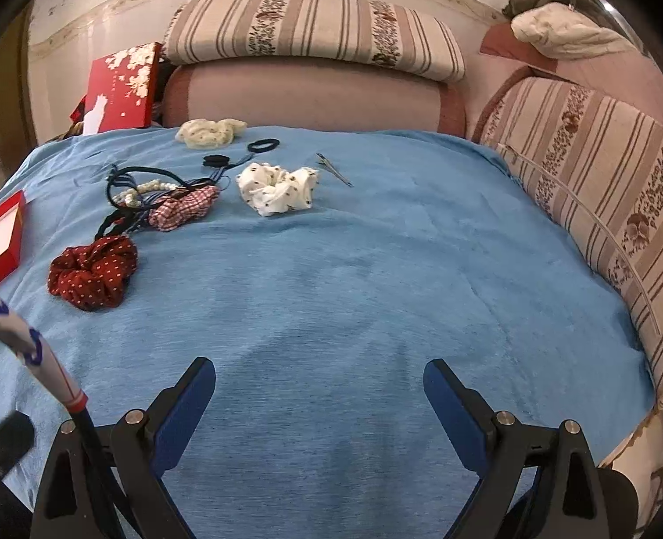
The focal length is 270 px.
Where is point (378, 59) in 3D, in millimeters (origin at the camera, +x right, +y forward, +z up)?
(108, 458, 468)

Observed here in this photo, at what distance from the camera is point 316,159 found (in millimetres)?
379

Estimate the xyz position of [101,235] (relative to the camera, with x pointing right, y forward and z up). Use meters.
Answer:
(-0.235, 0.200, 0.039)

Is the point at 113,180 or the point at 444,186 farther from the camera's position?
the point at 444,186

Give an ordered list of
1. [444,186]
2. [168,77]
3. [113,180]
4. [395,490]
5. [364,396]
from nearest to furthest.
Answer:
[395,490] < [364,396] < [113,180] < [444,186] < [168,77]

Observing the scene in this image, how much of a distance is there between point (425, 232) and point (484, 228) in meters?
0.097

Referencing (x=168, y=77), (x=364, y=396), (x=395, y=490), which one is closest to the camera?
(x=395, y=490)

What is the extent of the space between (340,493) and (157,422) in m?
0.097

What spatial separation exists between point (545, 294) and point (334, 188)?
0.914ft

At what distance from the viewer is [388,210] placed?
0.964ft

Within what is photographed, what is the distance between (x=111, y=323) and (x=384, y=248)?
235 millimetres

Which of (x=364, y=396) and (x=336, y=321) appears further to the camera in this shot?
(x=336, y=321)

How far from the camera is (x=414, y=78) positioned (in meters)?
0.519

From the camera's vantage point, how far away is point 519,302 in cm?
21.3

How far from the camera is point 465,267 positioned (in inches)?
9.35

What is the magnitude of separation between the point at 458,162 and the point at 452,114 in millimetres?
216

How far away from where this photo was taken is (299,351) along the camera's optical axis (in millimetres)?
157

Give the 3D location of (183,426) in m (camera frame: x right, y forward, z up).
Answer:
(-0.049, 0.068, -0.051)

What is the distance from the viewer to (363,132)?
574mm

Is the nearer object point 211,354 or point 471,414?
point 471,414

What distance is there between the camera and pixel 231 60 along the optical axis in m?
0.456

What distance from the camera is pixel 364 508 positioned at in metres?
0.094

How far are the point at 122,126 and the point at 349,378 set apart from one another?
0.729 meters
